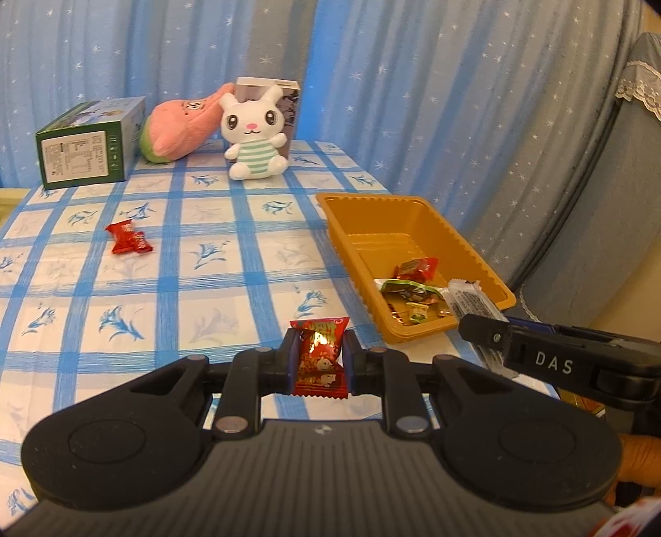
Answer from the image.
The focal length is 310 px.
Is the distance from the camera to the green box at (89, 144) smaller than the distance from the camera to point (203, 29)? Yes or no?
Yes.
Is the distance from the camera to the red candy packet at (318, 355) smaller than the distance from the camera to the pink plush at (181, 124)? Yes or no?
Yes.
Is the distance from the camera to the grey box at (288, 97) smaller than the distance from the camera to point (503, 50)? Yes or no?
Yes.
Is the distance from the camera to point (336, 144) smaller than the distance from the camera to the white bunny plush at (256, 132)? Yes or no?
No.
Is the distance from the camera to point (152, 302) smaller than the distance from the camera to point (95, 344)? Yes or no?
No.
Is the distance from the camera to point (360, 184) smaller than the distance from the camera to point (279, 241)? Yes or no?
No.
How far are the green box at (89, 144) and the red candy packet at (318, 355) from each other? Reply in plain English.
A string stretched from the green box at (89, 144) to the red candy packet at (318, 355) would measure 600 mm.
